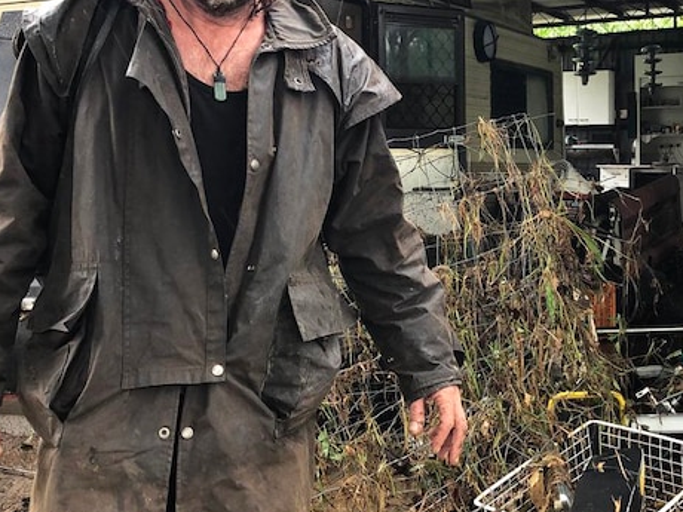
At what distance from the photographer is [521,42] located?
954 centimetres

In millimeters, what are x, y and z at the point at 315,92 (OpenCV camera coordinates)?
(-53, -342, 1789)

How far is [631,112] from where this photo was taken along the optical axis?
12859mm

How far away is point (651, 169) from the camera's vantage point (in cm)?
815

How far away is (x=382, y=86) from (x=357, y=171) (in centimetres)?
20

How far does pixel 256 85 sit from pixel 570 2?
47.1ft

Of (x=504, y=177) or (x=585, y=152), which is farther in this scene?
(x=585, y=152)

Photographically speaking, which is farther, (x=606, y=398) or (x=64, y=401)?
(x=606, y=398)

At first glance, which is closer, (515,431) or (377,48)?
(515,431)

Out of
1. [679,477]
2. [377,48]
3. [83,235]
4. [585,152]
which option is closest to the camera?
[83,235]

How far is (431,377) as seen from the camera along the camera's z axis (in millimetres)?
1933

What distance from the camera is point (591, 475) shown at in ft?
7.97

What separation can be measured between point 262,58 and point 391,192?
426 mm

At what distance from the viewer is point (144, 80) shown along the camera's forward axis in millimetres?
1594

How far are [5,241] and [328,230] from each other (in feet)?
2.18

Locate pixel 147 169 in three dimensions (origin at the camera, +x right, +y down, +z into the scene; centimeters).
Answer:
(-36, -16, 166)

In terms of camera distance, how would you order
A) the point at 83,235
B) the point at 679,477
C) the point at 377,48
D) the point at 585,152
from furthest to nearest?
the point at 585,152 > the point at 377,48 > the point at 679,477 > the point at 83,235

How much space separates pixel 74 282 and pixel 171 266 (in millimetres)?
168

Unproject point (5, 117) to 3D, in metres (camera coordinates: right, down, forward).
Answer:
(-0.61, -0.26, 1.66)

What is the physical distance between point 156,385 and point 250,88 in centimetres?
59

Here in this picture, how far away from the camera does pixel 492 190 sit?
3.60 meters

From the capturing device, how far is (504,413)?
330 cm

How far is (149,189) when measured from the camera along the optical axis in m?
1.66
